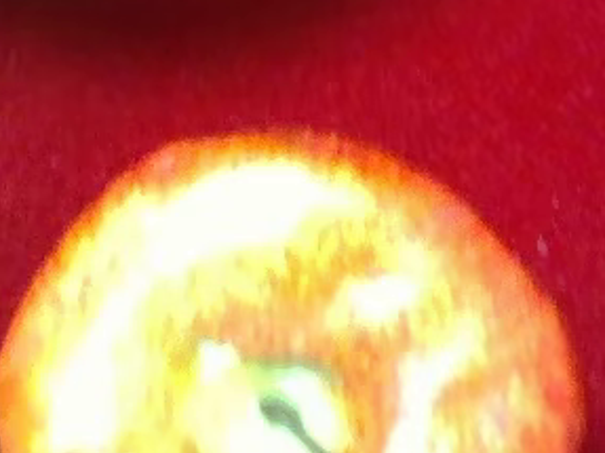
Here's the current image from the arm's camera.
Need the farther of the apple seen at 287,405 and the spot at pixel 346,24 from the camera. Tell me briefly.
Looks like the spot at pixel 346,24.
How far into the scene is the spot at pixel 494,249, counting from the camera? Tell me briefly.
Estimated at 6 inches.
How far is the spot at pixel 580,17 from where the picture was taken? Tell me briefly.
Approximately 8 inches.
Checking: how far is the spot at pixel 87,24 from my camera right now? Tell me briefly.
Depth: 8 inches.
